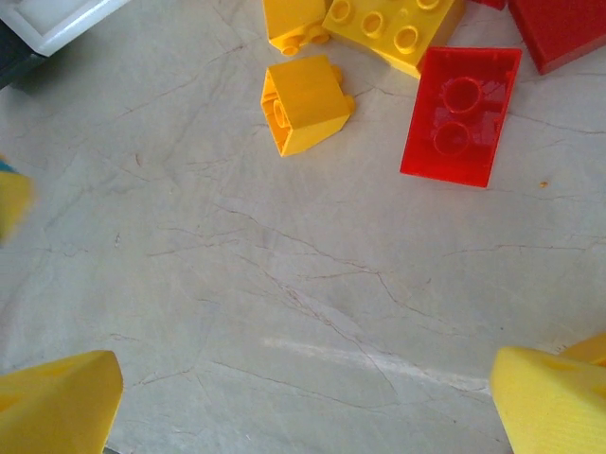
**Moving sideways, through which edge could the red two-stud brick at (460, 116) leave the frame after the shorter trip: right or left?
[a] left [b] right**
b

**In the picture, if the small yellow brick at (305, 102) slid a little to the right, would the sideways gap between the small yellow brick at (305, 102) and the red two-stud brick at (460, 116) widen?
[a] yes [b] no**
b

